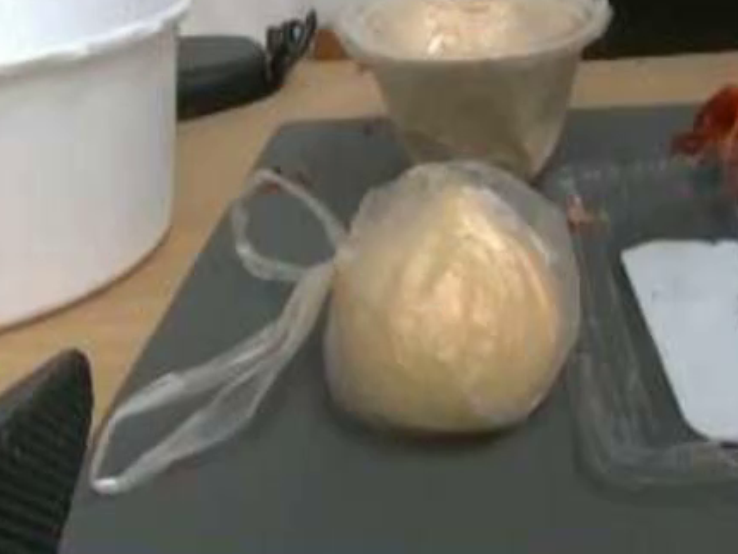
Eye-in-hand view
Q: Calculate the distance from the spot at (442, 178) to the spot at (608, 258). [centimeters]
A: 11.7
Q: Give the 3D distance separating the spot at (11, 42) and the spot at (274, 546). [centimeters]
A: 36.3
Q: Looking at this photo, what's the depth of the spot at (608, 258), in centimeters?
A: 37.2
Q: Can you tell how far the spot at (442, 178) is from the camera, in centimeters?
A: 28.9
Q: Based on this photo, what's the distance between the spot at (616, 200) and the spot at (64, 138), in centimeters?
A: 25.8
Q: i need the depth for the spot at (78, 86)
[centimeters]
A: 34.6
Q: Estimate depth: the spot at (64, 138). [centimeters]
A: 35.1
